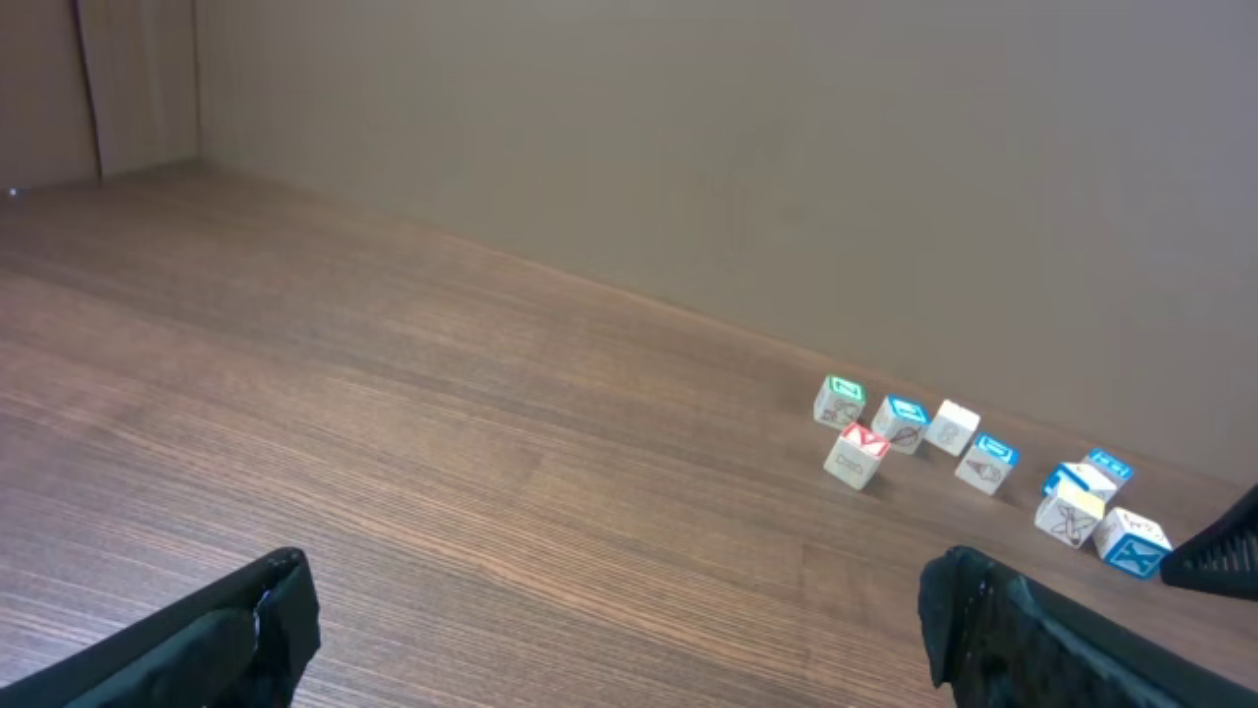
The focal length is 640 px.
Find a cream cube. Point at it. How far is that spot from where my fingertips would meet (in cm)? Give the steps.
Where the fingertips would meet: pixel (625, 581), depth ~ 9.5 cm
Cream cube: pixel (1072, 510), depth ~ 44.1 cm
Ahead = object depth - fingertip depth = 44.1 - 9.5 = 34.6 cm
Right of the fingertips ~ 30.8 cm
Down from the fingertips ~ 7.4 cm
Total distance = sqrt(ahead**2 + right**2 + down**2) = sqrt(34.6**2 + 30.8**2 + 7.4**2) = 46.9 cm
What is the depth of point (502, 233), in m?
0.634
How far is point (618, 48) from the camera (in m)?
0.542
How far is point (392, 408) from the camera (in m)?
0.386
